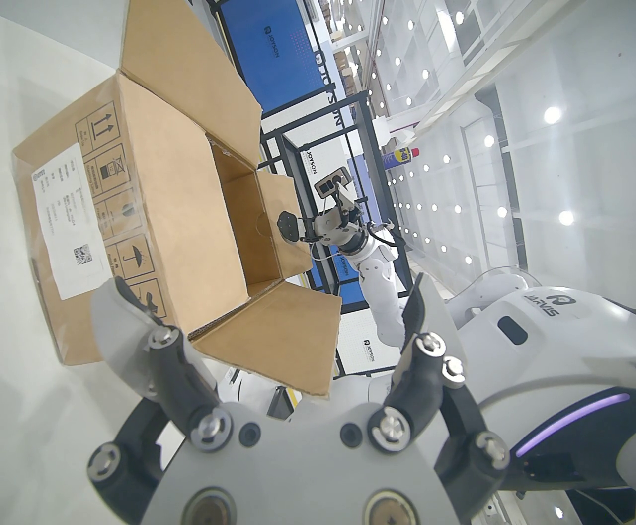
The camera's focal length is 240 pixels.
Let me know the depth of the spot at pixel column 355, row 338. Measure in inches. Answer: 140.2 in
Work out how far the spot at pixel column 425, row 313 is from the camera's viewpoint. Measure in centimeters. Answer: 9.9 cm
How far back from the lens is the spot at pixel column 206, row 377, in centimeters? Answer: 7.6 cm
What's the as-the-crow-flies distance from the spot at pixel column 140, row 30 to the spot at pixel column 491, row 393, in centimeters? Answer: 56.9 cm
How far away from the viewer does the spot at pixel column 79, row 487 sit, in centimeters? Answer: 20.8 cm
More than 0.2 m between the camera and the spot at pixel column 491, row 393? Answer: Yes
